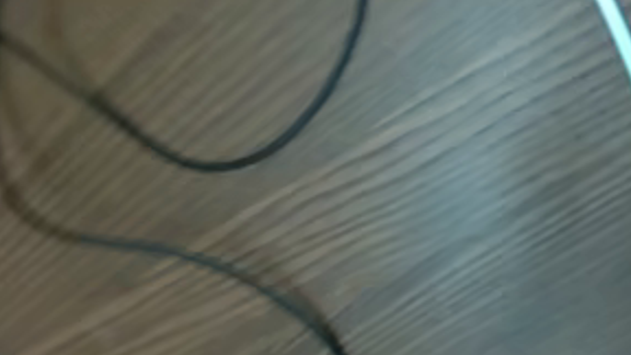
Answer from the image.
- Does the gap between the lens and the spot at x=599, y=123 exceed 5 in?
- yes
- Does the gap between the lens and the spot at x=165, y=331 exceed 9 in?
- yes
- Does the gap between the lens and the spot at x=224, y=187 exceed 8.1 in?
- yes
